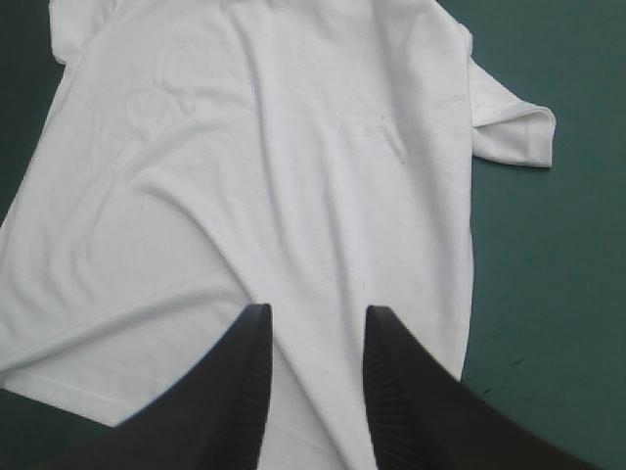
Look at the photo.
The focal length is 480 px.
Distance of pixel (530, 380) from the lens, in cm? 36.0cm
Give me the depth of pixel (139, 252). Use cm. 47.5cm
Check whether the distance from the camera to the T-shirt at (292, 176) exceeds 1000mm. No
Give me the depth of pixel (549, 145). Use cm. 41.6cm
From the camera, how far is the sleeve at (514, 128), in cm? 42.8cm
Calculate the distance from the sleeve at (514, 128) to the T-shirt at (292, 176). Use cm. 20.3cm
